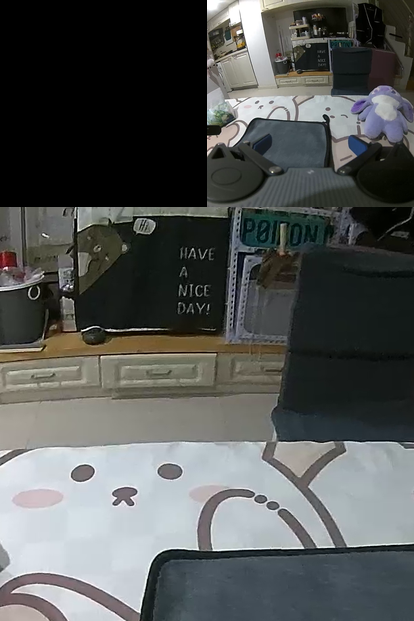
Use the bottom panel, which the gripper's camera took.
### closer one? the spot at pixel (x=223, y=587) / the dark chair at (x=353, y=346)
the spot at pixel (x=223, y=587)

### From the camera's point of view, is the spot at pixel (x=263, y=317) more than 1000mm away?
yes

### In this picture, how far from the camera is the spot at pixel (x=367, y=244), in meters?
1.795m

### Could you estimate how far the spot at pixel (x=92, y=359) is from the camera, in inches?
78.8in

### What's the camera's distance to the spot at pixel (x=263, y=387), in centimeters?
212.8cm

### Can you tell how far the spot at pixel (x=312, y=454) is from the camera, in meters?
0.520m

